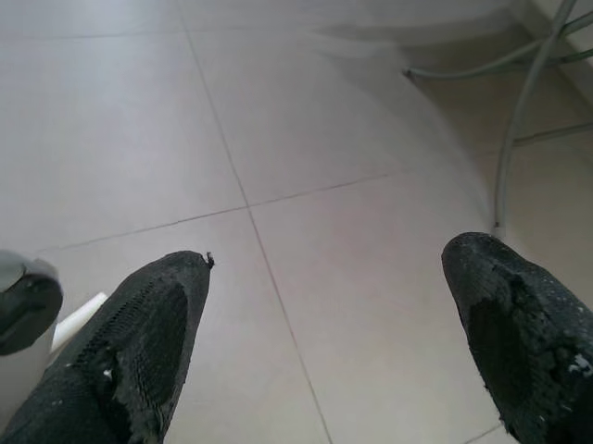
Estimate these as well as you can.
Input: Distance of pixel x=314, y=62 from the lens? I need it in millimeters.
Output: 1031mm
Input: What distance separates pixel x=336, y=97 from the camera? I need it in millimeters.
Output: 990mm
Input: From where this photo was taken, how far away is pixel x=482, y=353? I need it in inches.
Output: 3.1in
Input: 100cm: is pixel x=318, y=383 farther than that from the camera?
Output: no
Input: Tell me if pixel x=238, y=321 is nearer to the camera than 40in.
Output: yes
